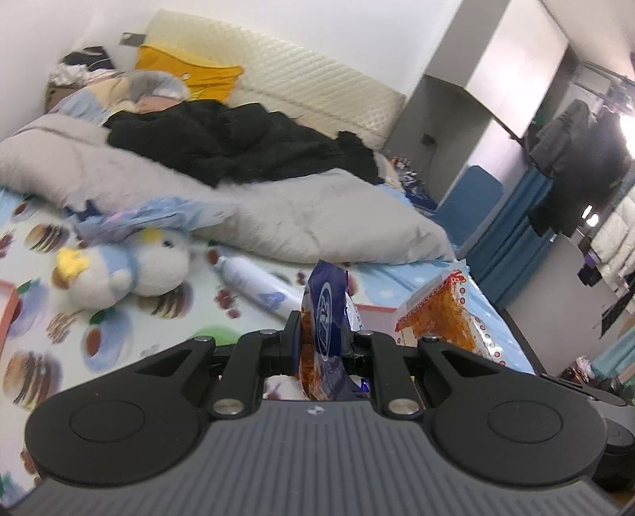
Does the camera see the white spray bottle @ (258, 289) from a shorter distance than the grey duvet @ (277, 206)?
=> yes
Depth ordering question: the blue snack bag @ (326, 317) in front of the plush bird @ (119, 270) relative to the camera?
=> yes
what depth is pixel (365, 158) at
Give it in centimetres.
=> 150.9 cm
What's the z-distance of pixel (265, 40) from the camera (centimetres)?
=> 147.4 cm
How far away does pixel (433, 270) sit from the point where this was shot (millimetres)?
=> 1003 mm
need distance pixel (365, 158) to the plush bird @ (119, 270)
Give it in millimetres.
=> 1364 mm
